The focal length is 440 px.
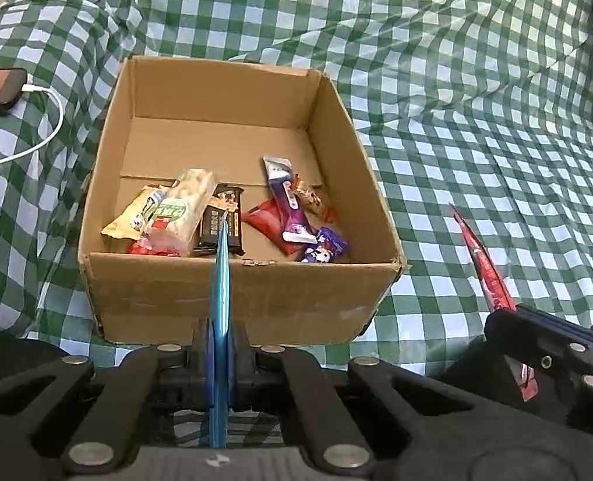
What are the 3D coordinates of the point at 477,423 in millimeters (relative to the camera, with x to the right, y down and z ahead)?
(34, 32, 68)

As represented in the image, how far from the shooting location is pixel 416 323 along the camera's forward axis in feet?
1.603

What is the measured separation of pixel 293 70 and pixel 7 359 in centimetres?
50.6

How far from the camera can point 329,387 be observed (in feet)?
0.289

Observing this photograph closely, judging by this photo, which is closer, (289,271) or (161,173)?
(289,271)

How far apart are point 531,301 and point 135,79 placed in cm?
63.4

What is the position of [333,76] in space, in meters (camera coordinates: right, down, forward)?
(0.075, -0.299, 0.758)

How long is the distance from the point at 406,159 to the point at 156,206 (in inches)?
17.03

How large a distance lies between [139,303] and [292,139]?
36.4 cm

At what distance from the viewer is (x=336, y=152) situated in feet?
1.778

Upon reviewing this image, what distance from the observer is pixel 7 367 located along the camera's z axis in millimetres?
328

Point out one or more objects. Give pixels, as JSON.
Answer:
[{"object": "open cardboard box", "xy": [233, 296]}]

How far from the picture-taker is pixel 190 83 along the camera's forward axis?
559 millimetres

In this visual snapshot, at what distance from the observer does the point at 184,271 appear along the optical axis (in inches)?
13.10

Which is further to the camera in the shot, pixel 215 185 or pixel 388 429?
pixel 215 185

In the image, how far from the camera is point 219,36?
0.741 meters

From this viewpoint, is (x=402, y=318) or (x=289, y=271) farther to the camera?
(x=402, y=318)

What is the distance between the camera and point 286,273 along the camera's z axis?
0.353 metres
